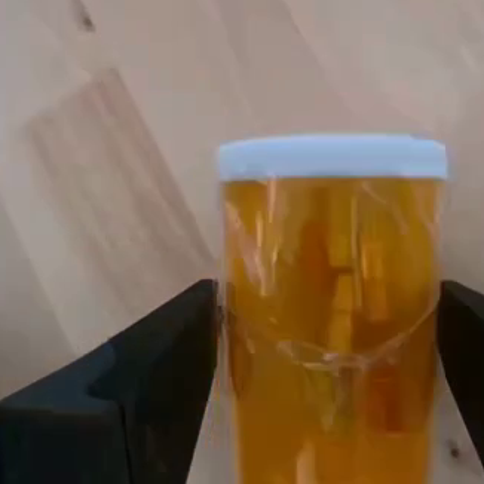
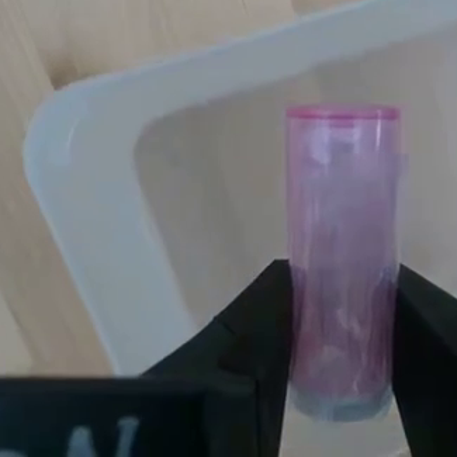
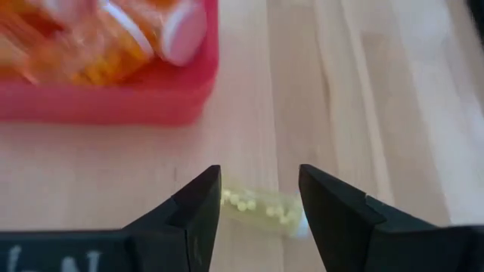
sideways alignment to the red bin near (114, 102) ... left by 8.2 centimeters
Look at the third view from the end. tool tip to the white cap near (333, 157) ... 3.7 centimeters
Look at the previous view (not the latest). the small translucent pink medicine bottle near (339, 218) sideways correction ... left by 0.2 centimeters
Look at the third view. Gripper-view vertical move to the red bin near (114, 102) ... up
